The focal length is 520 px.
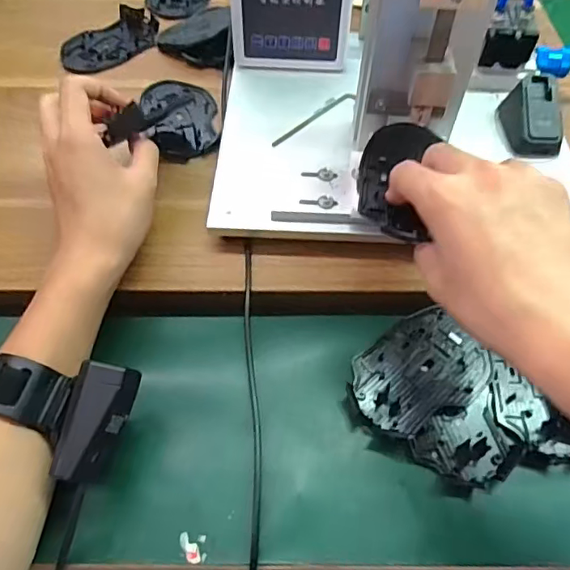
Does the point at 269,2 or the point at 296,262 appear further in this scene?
the point at 269,2

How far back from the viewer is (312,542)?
0.32 metres

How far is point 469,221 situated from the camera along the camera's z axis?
258mm

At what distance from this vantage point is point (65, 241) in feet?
1.16

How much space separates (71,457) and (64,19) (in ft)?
1.91

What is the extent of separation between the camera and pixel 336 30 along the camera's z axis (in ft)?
1.55

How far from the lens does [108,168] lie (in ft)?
1.16

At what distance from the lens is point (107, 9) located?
671mm

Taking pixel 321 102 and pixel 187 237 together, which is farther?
pixel 321 102

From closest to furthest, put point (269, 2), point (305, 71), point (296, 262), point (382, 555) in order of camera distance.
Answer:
point (382, 555) < point (296, 262) < point (269, 2) < point (305, 71)

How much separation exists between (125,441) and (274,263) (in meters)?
0.17

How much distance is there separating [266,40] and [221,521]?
412 mm

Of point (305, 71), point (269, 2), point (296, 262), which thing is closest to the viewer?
point (296, 262)

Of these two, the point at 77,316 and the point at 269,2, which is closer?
the point at 77,316

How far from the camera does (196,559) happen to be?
0.32 m

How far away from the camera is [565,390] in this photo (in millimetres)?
232

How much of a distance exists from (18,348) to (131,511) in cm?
12.7

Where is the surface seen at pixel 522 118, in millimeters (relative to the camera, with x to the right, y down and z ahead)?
(200, -140, 435)

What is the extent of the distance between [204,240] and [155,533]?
21.3 cm

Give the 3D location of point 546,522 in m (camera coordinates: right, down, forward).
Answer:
(0.165, 0.150, 0.325)

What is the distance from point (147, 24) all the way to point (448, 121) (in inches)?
15.17

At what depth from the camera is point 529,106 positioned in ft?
1.42

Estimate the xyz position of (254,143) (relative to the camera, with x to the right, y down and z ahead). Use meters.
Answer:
(-0.026, -0.122, 0.447)
